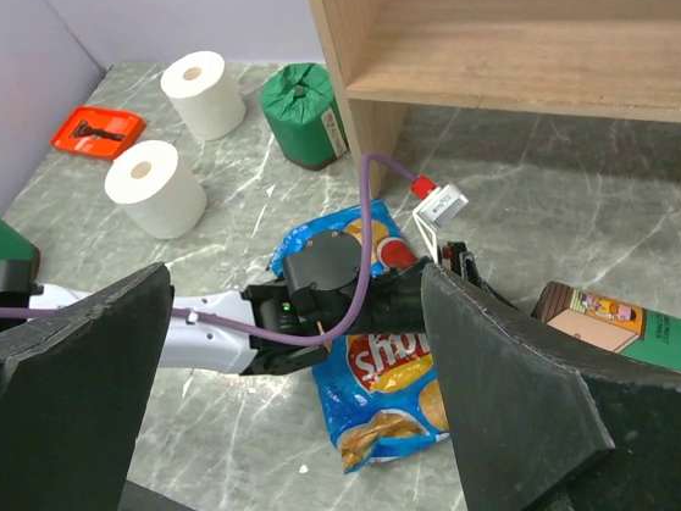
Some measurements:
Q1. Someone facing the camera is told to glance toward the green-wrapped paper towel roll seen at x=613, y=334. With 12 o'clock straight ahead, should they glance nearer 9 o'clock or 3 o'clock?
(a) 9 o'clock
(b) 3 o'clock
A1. (a) 9 o'clock

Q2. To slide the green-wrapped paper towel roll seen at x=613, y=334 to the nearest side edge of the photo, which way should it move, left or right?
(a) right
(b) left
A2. (a) right

